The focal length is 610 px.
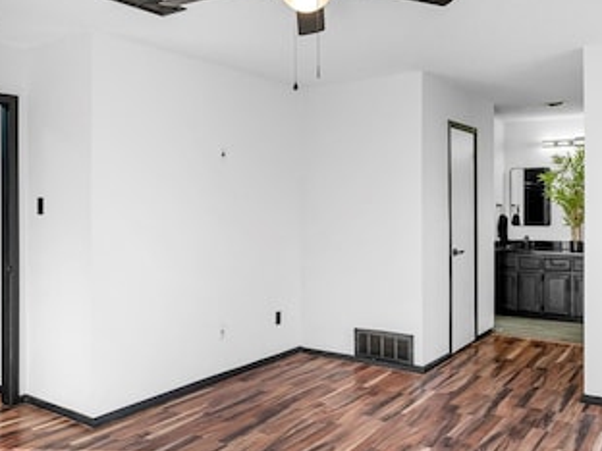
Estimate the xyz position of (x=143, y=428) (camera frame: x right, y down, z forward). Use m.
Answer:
(-0.98, 1.27, 3.91)

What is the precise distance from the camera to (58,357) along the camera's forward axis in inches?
165

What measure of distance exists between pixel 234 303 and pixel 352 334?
3.77ft

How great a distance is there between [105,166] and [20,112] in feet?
2.87

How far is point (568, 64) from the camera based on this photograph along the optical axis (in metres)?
4.70

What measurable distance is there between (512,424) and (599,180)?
177 centimetres

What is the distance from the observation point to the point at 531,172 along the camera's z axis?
8215 mm

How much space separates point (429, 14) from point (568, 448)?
263 centimetres

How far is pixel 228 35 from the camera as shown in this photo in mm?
3965

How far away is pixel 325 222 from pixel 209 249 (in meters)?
1.29

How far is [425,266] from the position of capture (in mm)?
5101

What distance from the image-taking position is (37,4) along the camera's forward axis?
3.35 meters

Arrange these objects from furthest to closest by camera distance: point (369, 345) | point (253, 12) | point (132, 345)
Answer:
point (369, 345), point (132, 345), point (253, 12)

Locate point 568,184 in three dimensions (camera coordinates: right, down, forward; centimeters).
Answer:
(320, -50, 724)

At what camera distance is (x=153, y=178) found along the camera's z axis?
4.34 m

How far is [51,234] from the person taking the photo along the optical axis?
13.7 feet

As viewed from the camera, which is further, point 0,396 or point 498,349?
point 498,349

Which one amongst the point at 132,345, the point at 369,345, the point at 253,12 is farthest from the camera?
the point at 369,345

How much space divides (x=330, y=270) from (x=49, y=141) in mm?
2654

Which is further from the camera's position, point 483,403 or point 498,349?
point 498,349

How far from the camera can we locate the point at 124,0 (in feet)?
10.7

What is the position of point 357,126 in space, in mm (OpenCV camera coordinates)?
(509, -890, 5400)

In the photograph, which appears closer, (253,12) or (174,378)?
(253,12)
